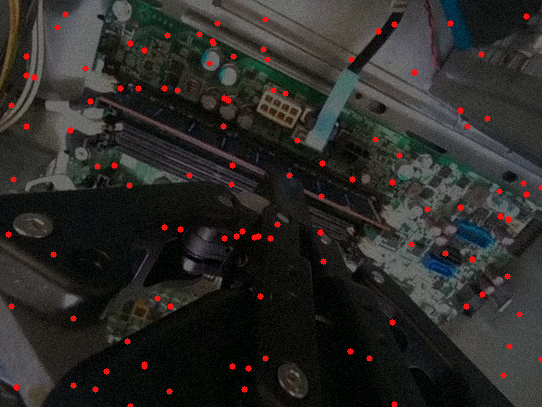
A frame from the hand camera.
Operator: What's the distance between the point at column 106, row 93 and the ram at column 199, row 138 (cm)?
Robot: 4.5 cm
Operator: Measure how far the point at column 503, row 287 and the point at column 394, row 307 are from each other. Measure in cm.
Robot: 15.3 cm
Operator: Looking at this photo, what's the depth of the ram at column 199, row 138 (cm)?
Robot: 16.4 cm
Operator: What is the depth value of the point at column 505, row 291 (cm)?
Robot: 21.8 cm
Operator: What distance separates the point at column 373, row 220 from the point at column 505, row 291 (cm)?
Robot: 10.4 cm
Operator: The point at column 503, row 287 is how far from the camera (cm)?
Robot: 22.1 cm
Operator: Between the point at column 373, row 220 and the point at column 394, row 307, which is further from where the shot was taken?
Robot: the point at column 373, row 220
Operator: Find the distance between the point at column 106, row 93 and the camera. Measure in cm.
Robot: 16.6 cm
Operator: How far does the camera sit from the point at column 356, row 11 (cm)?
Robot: 17.9 cm
